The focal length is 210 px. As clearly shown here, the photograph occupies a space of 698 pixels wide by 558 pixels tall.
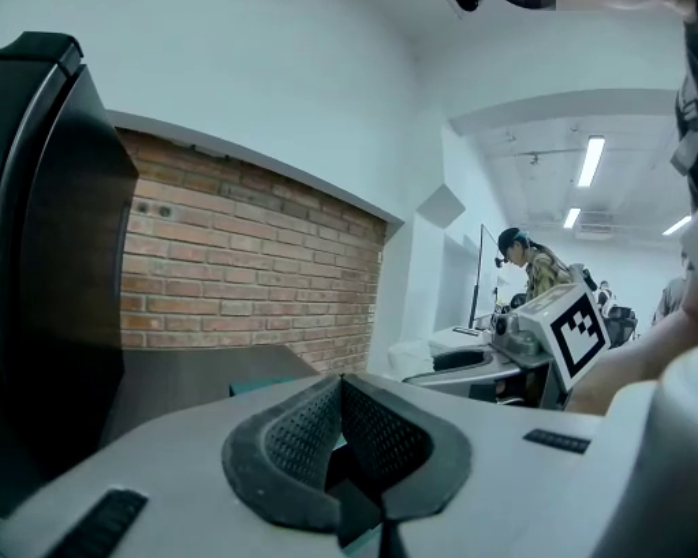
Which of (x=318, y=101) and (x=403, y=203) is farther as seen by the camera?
(x=403, y=203)

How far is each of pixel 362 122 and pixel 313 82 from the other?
296 millimetres

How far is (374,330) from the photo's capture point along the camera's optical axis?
1203 mm

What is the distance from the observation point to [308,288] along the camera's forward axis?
88.1cm

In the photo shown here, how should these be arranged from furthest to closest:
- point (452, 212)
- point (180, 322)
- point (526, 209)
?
point (526, 209) → point (452, 212) → point (180, 322)

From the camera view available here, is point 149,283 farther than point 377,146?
No

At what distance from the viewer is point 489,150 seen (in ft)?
7.945

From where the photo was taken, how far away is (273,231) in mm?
750

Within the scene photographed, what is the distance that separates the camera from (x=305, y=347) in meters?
0.897

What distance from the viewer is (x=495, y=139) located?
2.167m

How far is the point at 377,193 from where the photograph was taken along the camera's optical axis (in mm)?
947

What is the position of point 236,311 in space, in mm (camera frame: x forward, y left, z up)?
(679, 401, -120)

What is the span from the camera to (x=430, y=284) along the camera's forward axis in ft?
4.177

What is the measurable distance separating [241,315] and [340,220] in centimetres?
61.7

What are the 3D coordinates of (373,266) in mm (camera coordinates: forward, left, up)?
(1172, -141, 70)

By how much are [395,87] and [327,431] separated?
5.253 feet

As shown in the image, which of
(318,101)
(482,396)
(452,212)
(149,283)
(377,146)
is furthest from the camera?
(452,212)

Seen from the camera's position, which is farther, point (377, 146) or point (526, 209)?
point (526, 209)

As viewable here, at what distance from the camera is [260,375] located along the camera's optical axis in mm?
537

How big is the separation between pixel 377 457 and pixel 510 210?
225.02 inches

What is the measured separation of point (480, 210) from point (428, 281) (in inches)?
70.60

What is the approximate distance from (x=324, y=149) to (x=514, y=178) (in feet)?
12.757

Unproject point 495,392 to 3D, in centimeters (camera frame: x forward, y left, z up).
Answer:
(13.8, -12.0, -9.3)
